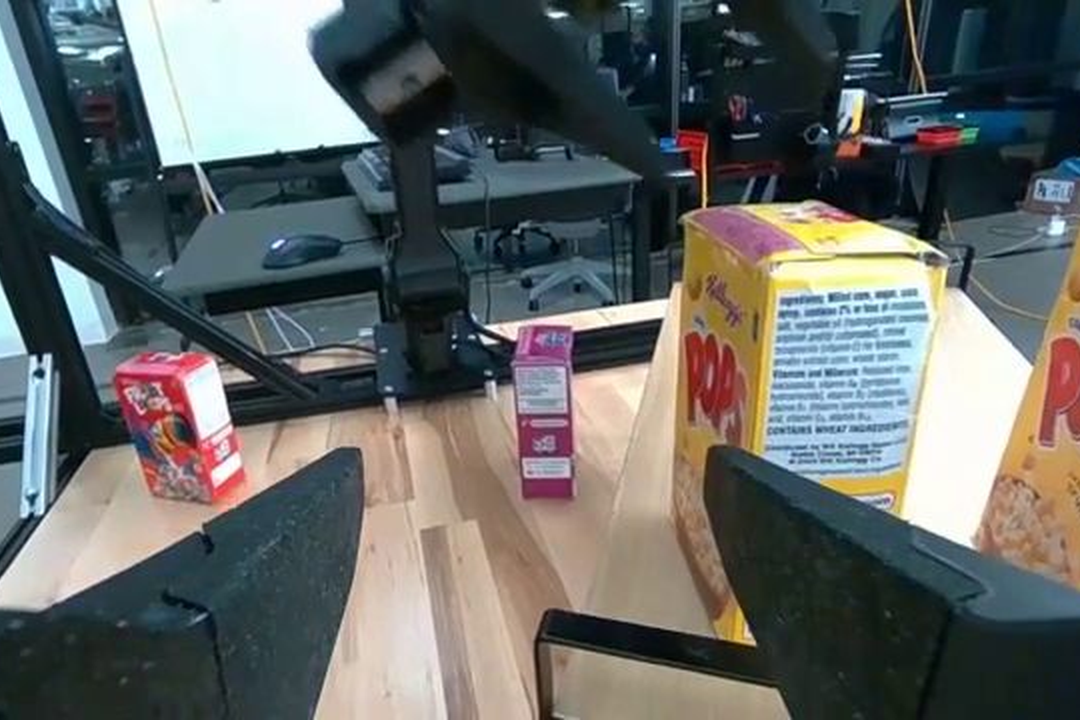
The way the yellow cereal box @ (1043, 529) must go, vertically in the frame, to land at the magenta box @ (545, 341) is up.
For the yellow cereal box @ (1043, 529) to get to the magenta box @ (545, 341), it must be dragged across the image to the left.
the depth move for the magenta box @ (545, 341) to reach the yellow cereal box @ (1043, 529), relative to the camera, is closer
